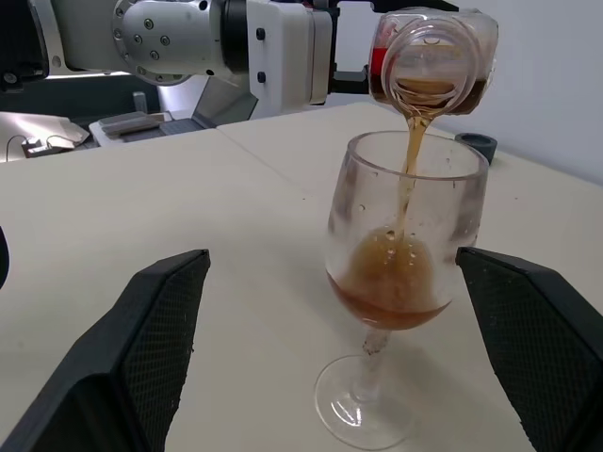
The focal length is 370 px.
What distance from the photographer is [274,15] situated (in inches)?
6.19

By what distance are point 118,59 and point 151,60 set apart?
0.022 m

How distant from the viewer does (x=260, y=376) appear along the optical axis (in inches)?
9.94

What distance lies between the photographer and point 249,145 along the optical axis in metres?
0.619

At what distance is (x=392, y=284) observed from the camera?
16.8cm

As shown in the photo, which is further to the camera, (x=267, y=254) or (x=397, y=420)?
(x=267, y=254)

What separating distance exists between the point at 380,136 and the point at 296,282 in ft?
0.574

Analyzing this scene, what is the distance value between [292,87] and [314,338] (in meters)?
0.185

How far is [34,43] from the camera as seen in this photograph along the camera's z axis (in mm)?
201

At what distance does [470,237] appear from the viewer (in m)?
0.167

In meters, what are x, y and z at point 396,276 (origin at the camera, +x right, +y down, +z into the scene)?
(0.045, 0.022, 0.167)

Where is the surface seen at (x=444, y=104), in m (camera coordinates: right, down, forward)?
(0.061, -0.050, 0.153)

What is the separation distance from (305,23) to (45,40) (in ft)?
0.497

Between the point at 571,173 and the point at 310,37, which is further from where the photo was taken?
the point at 571,173

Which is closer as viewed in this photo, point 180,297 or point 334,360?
point 180,297

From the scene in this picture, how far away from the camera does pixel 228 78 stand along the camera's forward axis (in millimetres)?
227

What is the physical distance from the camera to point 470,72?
0.144m

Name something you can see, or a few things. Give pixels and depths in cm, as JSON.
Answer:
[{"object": "drink", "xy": [406, 179], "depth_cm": 15.3}]
